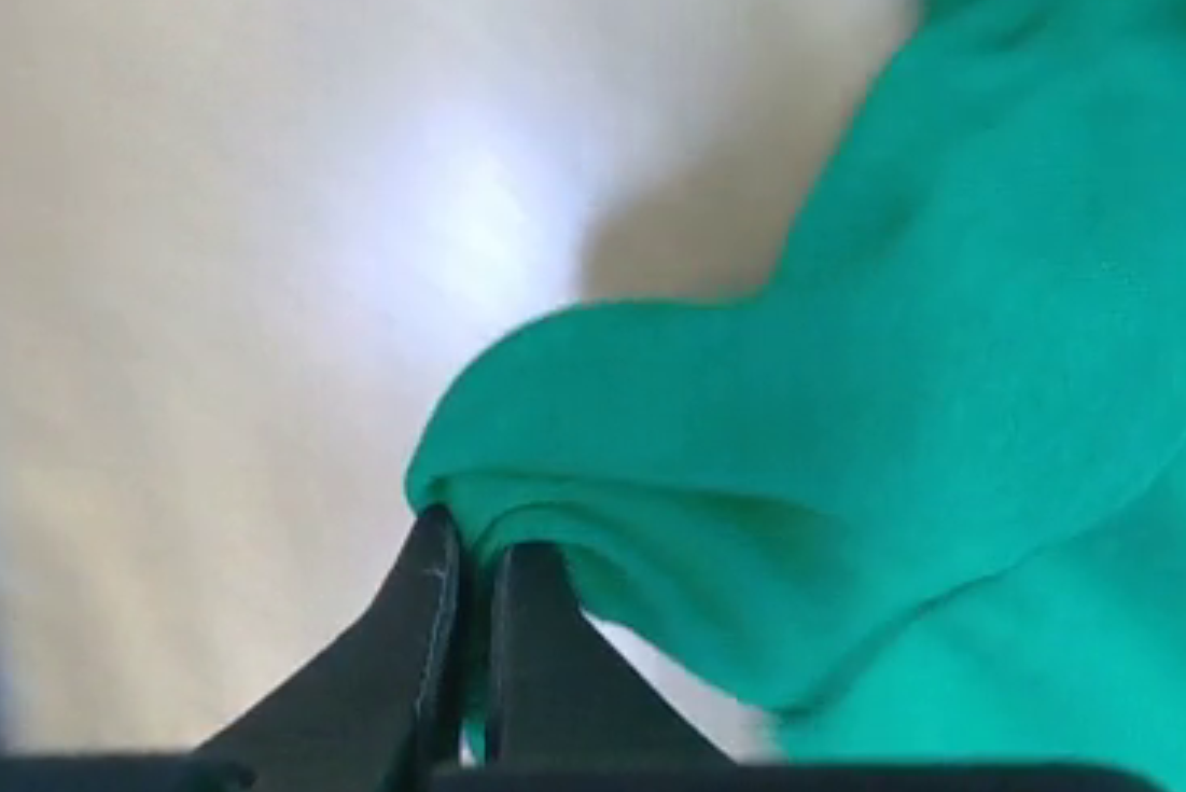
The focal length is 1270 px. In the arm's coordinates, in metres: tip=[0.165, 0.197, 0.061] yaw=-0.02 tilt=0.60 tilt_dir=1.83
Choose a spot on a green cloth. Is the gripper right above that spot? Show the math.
Green cloth: pixel (1122, 434)
Going straight down, the gripper lands at: (520, 475)
Error right in the picture ≈ 0.074 m
Error up in the picture ≈ 0.008 m
Picture right, in the arm's axes = (cos(yaw), sin(yaw)) = (cos(-0.02), sin(-0.02)) = (1.000, -0.020)
Picture up, in the arm's axes = (-sin(yaw), cos(yaw)) = (0.020, 1.000)
Move = error right · picture right + error up · picture up = 0.074 · (1.000, -0.020) + 0.008 · (0.020, 1.000) = (0.074, 0.007) m
Goal = tip + move = (0.165, 0.197) + (0.074, 0.007) = (0.239, 0.204) m
Distance to move = √(0.074² + 0.007²) = 0.074 m
Lined up (within 0.02 m)? 0.074 ≥ 0.02, so no
